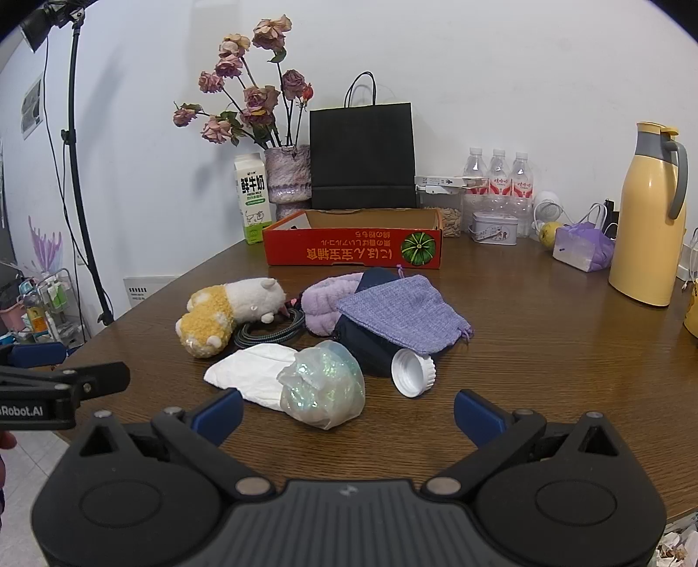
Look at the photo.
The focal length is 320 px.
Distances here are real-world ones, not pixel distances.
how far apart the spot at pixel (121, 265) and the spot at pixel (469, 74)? Around 146.3 cm.
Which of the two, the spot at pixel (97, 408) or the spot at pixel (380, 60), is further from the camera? The spot at pixel (380, 60).
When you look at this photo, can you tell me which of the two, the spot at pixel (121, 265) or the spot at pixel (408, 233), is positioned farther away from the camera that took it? The spot at pixel (121, 265).
